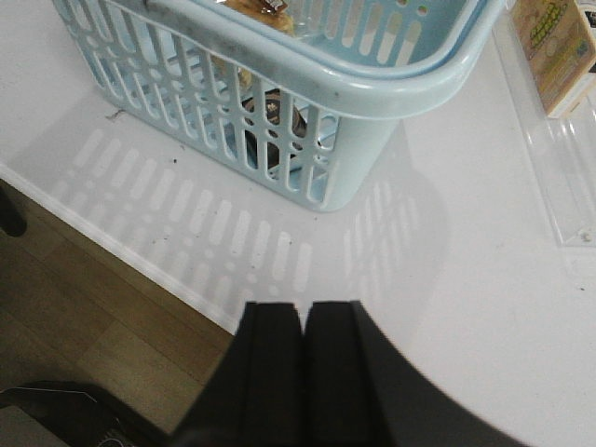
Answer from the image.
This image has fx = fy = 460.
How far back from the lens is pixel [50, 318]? 111.3 cm
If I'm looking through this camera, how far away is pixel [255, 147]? 36.7 cm
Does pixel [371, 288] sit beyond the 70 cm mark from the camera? nope
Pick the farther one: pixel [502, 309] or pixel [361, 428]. pixel [502, 309]
